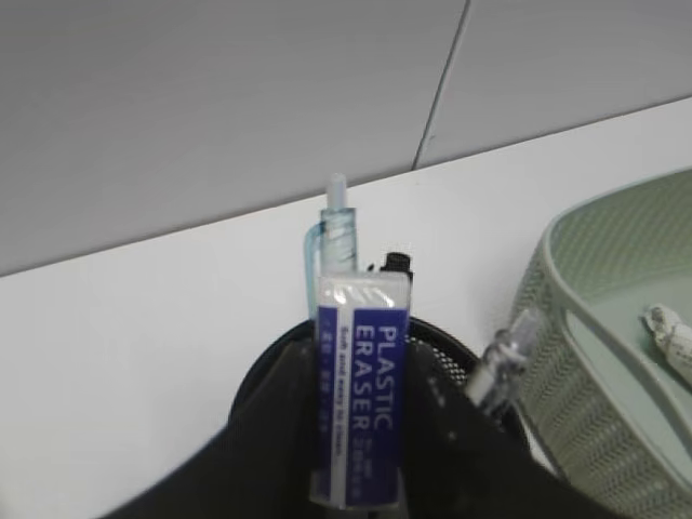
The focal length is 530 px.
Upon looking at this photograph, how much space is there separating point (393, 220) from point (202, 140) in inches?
4.85

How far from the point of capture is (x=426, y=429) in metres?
0.086

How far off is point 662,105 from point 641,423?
0.310 metres

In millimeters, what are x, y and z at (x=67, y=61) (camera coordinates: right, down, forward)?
(-108, -69, 208)

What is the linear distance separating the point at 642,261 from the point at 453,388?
0.252m

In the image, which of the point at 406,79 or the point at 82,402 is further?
the point at 406,79

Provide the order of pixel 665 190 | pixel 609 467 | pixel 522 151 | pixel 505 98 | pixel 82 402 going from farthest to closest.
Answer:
pixel 522 151
pixel 505 98
pixel 665 190
pixel 82 402
pixel 609 467

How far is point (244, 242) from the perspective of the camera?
0.298 m

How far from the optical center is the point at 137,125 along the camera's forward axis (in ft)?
0.800

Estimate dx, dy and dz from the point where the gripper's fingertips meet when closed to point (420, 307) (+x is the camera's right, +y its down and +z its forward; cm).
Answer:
(3.7, 0.2, 16.8)

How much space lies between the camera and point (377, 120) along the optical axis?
0.313 m

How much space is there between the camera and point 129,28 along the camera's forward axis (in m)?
0.209

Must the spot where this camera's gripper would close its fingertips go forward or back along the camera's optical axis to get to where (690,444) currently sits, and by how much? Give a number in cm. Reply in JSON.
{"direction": "forward", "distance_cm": 3.7}

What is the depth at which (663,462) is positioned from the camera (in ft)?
0.550

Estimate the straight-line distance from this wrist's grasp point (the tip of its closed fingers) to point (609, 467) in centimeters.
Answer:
12.9

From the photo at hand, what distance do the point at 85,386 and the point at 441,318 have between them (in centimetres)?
17.4

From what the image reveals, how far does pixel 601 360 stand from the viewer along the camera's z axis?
0.909 feet

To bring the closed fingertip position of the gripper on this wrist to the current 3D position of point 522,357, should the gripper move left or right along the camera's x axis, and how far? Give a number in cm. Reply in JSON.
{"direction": "right", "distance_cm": 4.6}

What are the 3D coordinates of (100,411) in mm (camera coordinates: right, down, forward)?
(-105, 73, 229)

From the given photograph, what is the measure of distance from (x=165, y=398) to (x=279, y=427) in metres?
0.173

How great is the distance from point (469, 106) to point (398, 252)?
11.0 centimetres

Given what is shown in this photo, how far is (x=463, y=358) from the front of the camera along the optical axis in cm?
16.0

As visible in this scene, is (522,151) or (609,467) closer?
(609,467)

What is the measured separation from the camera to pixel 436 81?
1.022ft

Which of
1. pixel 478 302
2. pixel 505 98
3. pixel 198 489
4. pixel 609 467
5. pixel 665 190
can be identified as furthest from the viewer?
pixel 505 98

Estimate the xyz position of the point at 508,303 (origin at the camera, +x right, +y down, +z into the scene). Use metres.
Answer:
(0.091, 0.036, 0.298)

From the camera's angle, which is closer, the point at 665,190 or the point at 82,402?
the point at 82,402
